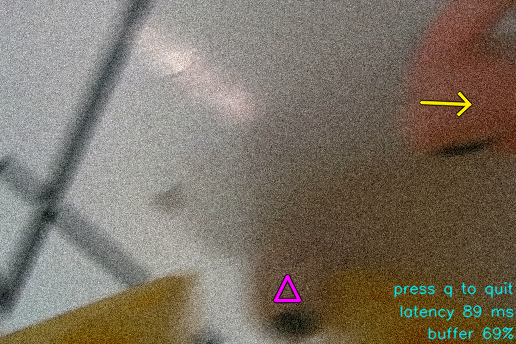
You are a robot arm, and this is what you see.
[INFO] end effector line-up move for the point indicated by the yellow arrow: 2.7 centimeters right / 4.4 centimeters up
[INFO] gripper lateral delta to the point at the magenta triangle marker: 0.5 centimeters right
